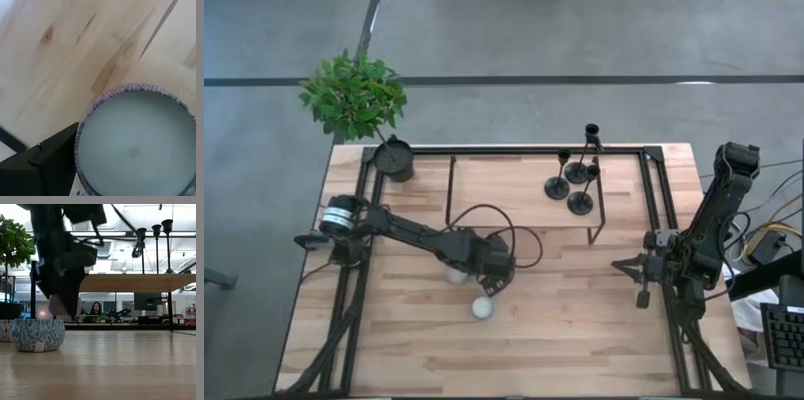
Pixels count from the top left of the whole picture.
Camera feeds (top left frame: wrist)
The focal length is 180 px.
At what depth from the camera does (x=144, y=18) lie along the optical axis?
15.4cm

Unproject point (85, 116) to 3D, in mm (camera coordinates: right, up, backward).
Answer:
(-6, -9, -84)

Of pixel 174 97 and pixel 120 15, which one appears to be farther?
pixel 120 15

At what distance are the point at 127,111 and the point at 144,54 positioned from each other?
0.09 metres

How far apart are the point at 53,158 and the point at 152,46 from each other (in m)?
0.13

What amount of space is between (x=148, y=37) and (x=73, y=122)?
104mm

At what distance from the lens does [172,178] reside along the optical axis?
3.11 inches

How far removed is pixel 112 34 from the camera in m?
0.16

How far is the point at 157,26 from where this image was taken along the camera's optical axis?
15.2 centimetres

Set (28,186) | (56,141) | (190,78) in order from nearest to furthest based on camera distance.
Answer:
(28,186)
(56,141)
(190,78)

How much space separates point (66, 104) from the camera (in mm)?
172

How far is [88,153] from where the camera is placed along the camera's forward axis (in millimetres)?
85

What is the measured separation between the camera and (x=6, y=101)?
0.18 meters

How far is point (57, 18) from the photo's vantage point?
17.1 cm

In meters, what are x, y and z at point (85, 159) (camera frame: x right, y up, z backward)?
(-0.006, -0.029, -0.085)

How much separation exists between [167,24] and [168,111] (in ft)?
0.35

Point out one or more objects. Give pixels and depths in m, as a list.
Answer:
- white candle (140, 135): 0.081 m
